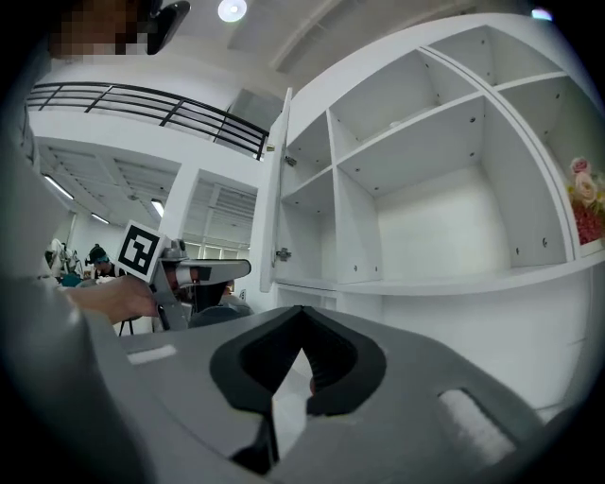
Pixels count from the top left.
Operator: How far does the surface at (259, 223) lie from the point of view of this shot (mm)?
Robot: approximately 1406 mm
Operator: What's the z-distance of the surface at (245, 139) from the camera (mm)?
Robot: approximately 1844 mm
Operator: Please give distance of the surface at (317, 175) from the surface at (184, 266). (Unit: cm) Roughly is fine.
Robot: approximately 39 cm
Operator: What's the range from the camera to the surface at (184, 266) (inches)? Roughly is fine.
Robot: approximately 6 in
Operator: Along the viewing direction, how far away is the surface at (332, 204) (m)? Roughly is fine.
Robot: approximately 0.57 m
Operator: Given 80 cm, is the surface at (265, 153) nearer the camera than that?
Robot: no
